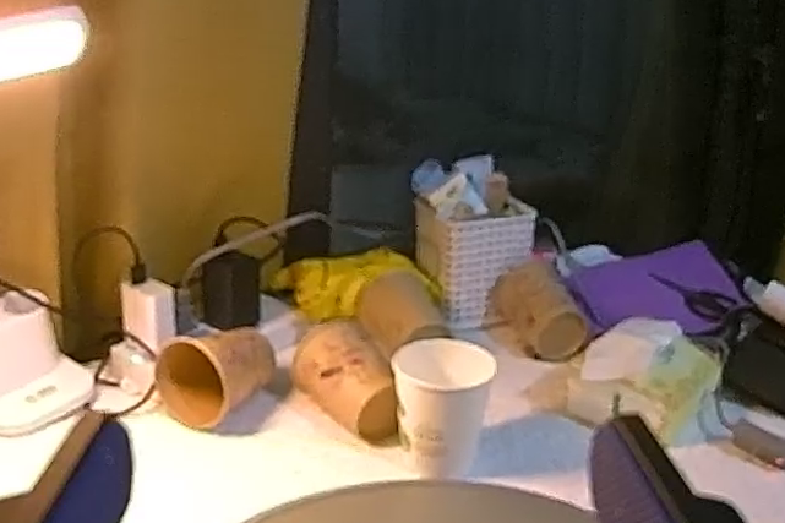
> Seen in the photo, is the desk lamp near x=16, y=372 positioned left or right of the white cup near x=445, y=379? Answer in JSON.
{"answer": "left"}
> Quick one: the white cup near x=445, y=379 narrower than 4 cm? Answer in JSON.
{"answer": false}
